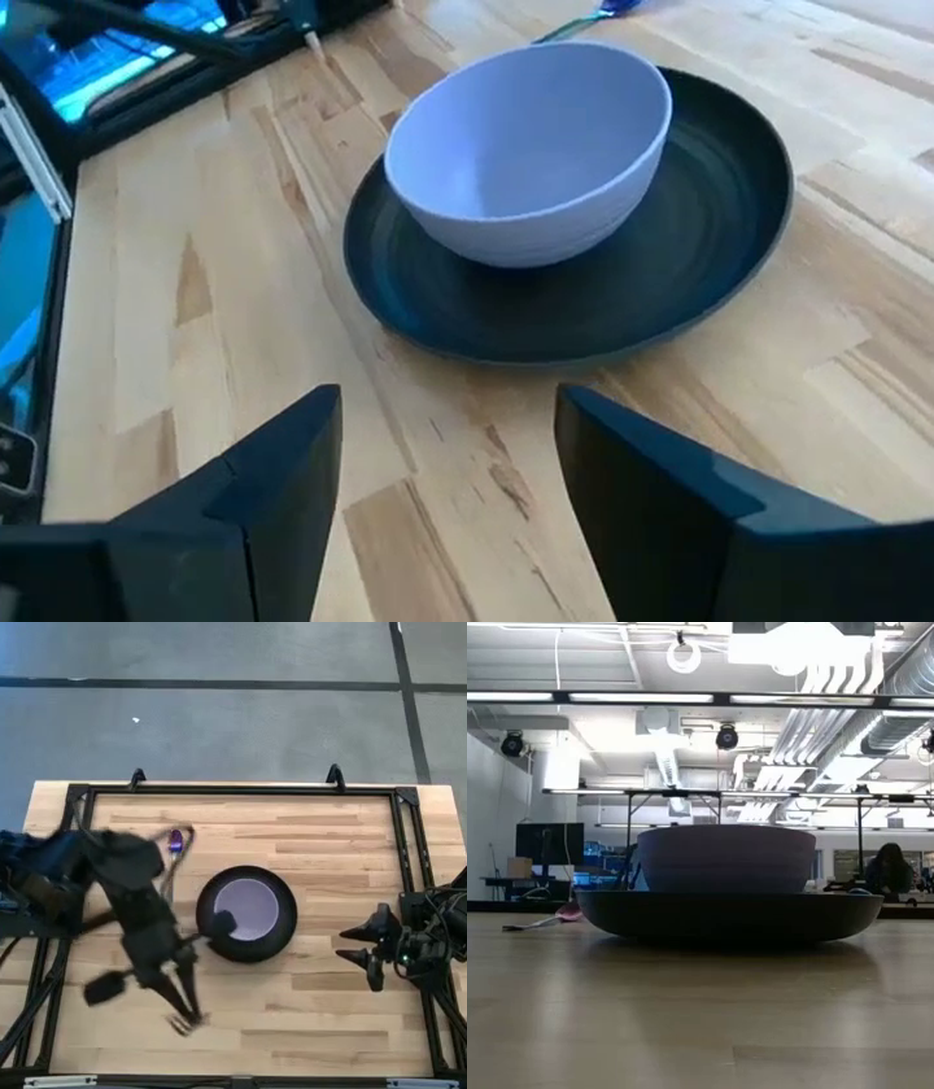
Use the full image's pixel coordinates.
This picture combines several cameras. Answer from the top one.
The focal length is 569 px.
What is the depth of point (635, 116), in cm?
31.3
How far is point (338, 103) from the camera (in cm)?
56.0
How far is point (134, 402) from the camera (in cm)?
38.9
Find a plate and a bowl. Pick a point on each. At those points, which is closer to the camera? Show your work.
Plate: pixel (705, 223), depth ≈ 31.9 cm
Bowl: pixel (531, 145), depth ≈ 37.0 cm
Depths: 31.9 < 37.0
Answer: plate
